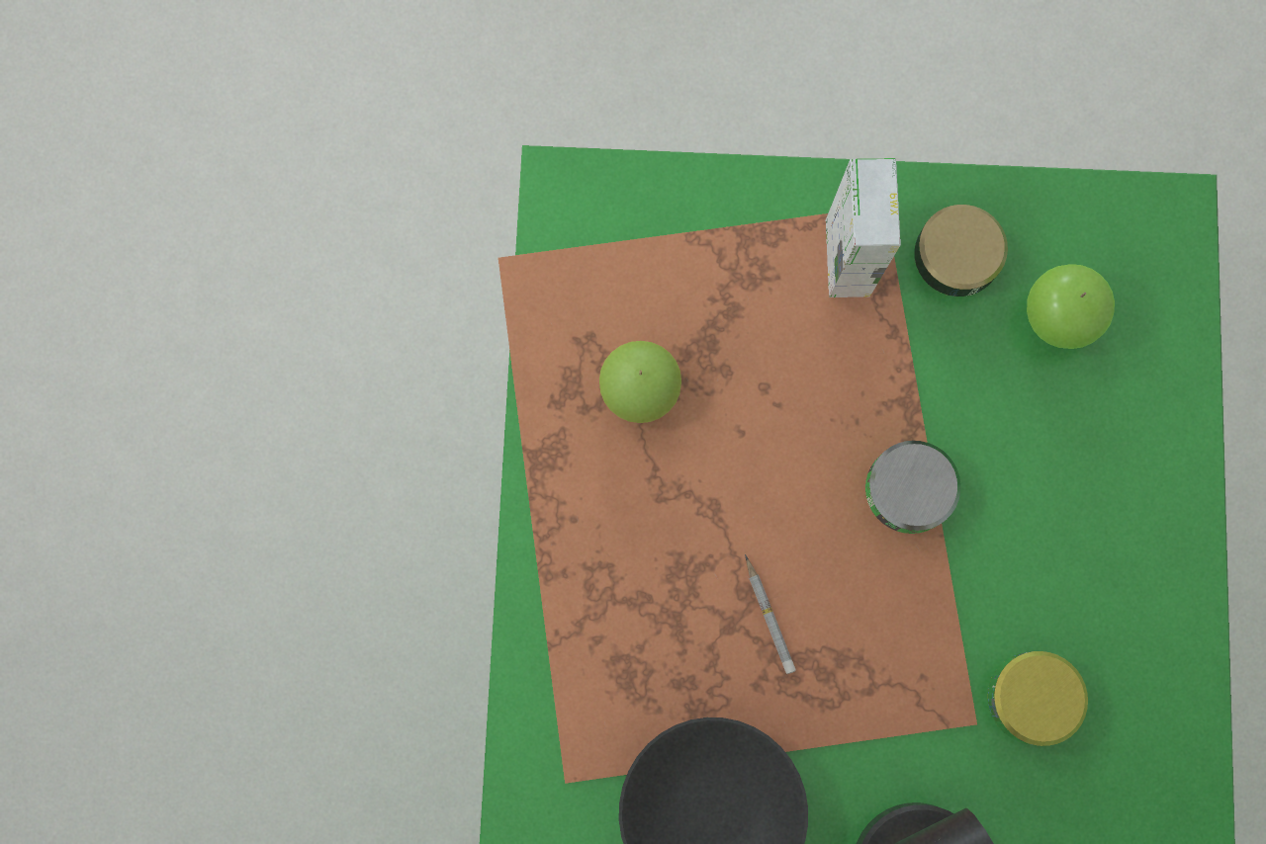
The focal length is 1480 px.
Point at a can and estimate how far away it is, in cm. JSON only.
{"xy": [1038, 698], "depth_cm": 134.8}
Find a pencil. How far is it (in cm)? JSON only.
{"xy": [770, 619], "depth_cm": 138.5}
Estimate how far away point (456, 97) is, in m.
2.329
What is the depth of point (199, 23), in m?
2.352
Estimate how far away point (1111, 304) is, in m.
1.387
